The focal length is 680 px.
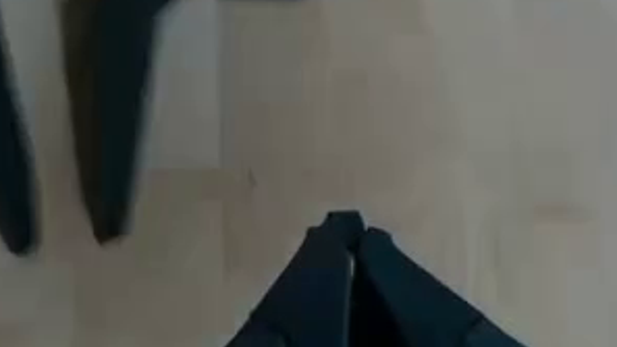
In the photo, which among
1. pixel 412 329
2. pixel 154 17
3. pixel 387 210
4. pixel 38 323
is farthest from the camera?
pixel 387 210

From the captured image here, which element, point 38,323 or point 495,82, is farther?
point 495,82

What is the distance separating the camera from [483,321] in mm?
76

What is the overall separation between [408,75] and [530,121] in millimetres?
50

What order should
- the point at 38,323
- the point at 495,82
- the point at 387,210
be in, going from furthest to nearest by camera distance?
the point at 495,82 > the point at 387,210 > the point at 38,323

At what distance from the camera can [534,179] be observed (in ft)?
0.811

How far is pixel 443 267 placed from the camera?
0.728 feet

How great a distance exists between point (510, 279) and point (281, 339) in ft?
0.553

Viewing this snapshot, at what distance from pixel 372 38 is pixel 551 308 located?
12.4 cm

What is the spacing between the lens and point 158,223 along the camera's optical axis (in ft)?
0.706

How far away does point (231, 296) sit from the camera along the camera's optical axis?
8.10 inches

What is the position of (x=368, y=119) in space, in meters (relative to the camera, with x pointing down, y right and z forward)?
(-0.020, 0.022, 0.252)

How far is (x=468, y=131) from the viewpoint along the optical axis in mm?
256

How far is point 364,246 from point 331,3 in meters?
0.203

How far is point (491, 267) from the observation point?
22.4 centimetres

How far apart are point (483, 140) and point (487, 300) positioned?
64mm

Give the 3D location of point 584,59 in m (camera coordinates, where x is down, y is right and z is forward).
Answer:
(-0.048, 0.115, 0.286)

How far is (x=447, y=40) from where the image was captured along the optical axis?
0.282m

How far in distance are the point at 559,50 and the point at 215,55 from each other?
145 millimetres

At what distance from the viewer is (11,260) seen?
20.0 cm

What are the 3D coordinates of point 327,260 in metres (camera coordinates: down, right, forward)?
(0.012, 0.002, 0.092)

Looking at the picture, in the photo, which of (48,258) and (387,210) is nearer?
(48,258)
